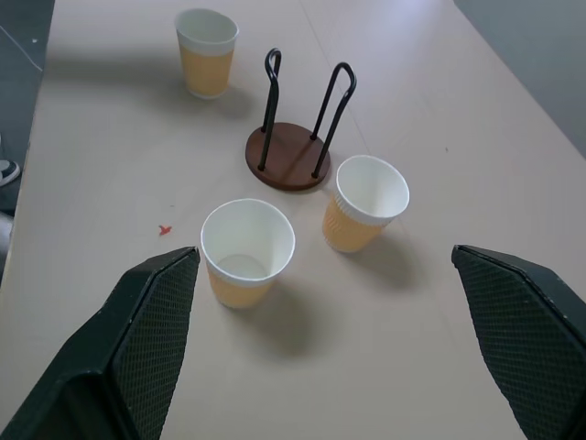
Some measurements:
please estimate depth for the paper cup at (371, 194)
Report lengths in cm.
about 36.9 cm
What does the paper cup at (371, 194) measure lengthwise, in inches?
about 3.9 in
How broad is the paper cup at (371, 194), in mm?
about 64 mm
